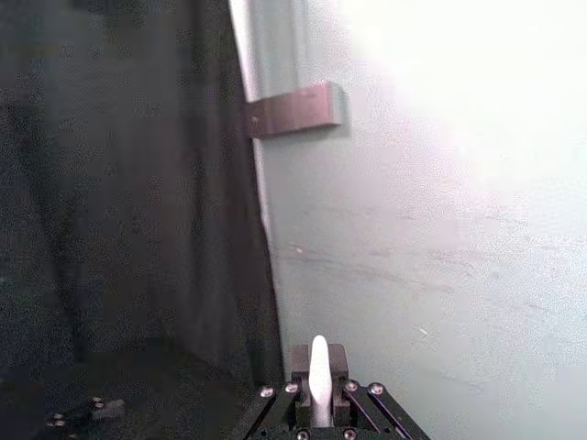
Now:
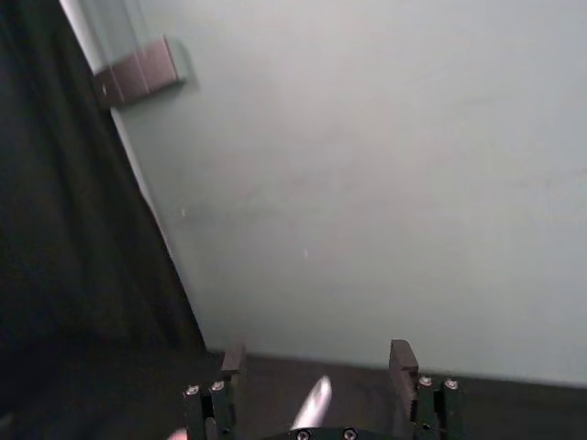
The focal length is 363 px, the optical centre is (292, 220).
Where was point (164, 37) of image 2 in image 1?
[326, 83]
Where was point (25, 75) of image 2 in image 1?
[192, 98]
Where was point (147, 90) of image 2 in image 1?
[296, 128]
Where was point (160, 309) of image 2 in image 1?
[252, 338]
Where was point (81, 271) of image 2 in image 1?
[192, 284]
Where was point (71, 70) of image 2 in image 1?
[230, 97]
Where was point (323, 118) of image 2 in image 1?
[484, 197]
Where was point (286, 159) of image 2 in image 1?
[427, 229]
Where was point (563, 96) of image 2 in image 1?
out of view
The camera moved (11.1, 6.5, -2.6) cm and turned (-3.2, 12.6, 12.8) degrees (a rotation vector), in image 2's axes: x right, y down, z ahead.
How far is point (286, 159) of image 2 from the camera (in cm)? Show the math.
In image 1: (427, 229)
Lens distortion: small
With the camera's turn undone = (427, 229) rotated by (3.2, -12.6, -12.8) degrees = (339, 189)
Parallax in x = 339 − 286 = 53 px
Pixels from centre = 339 − 292 = 47 px
Depth = (focal length × move right − pixels from centre × move ahead) / parallax = (363 × 11.1 − 47 × (-2.6)) / 53 = (4029.3 − (-122.2)) / 53 = 4151.5 / 53 = 78.3 cm
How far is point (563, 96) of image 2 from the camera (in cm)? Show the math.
In image 1: out of view, so can't triangulate
Depth by eye ≈ 54.1 cm
